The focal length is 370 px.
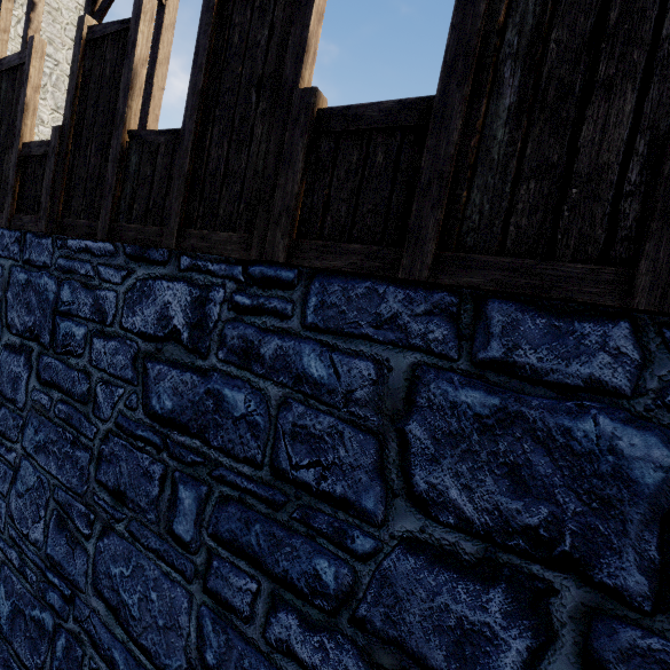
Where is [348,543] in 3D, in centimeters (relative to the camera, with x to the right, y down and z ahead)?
(8, 124, 219)

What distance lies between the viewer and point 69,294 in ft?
12.1

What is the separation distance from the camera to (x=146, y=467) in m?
3.04

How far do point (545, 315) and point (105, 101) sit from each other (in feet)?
13.8

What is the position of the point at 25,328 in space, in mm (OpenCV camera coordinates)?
(-3541, -80, 4071)

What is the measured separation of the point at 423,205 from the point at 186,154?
1.99 metres

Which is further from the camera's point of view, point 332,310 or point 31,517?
point 31,517

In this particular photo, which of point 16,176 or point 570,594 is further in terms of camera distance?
point 16,176

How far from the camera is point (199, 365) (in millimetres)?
2803

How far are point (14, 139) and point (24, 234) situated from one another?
1142mm

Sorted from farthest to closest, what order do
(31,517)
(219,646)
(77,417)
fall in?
(31,517) → (77,417) → (219,646)

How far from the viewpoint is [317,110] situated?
232cm

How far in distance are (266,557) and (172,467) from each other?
1.04 m

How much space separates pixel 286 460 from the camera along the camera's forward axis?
2.41 meters

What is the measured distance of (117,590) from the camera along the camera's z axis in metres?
3.15

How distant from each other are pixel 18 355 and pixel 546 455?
5.23 meters

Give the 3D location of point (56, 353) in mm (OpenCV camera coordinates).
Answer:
(-2928, 191, 3752)

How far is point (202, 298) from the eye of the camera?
282cm

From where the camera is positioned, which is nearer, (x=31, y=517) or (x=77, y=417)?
(x=77, y=417)

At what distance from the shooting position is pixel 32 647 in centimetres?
374

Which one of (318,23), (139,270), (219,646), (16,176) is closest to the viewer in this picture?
(318,23)

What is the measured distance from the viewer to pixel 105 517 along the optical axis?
3.26 m

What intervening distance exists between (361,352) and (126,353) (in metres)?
2.27
